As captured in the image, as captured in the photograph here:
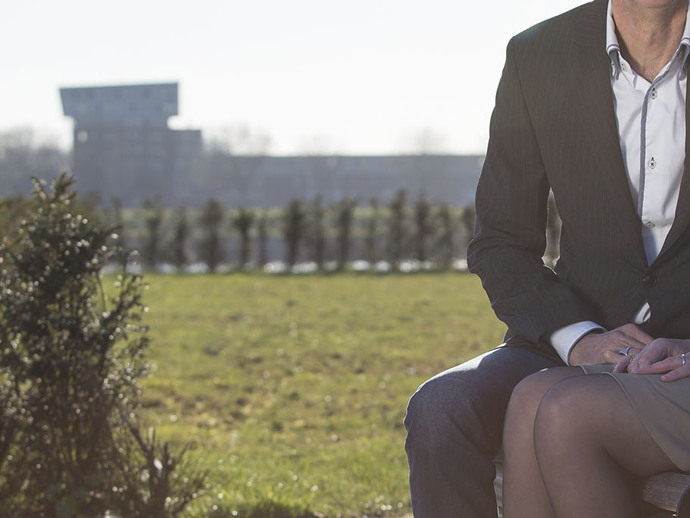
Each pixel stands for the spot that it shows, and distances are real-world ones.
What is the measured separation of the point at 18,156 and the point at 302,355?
4411cm

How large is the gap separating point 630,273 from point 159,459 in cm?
292

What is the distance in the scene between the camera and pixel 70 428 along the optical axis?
17.7ft

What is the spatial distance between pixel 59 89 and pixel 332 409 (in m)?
66.5

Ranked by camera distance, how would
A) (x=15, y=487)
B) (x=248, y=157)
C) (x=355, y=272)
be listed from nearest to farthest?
(x=15, y=487) → (x=355, y=272) → (x=248, y=157)

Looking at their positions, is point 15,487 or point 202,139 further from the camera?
point 202,139

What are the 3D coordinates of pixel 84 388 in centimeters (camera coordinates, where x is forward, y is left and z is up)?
(538, 95, -48)

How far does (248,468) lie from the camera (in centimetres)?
702

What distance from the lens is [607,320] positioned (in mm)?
2922

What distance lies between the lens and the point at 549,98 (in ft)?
9.90

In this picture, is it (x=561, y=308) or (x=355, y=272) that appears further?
(x=355, y=272)

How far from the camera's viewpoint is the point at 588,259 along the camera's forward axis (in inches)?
117

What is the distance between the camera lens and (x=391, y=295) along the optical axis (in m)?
22.4

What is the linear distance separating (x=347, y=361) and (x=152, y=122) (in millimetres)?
58781

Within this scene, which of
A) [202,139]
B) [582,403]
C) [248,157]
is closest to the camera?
[582,403]

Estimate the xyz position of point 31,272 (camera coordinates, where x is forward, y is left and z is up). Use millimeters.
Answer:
(5427, 1149, -52)

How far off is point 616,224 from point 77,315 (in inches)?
116

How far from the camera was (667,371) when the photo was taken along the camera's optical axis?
241 centimetres

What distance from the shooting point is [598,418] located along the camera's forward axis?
2322 millimetres

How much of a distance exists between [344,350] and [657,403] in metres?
11.8

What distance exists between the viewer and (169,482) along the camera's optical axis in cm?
540

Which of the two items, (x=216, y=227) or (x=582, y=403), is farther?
(x=216, y=227)

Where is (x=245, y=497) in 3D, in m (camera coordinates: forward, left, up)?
(5.83, 0.39, -0.95)
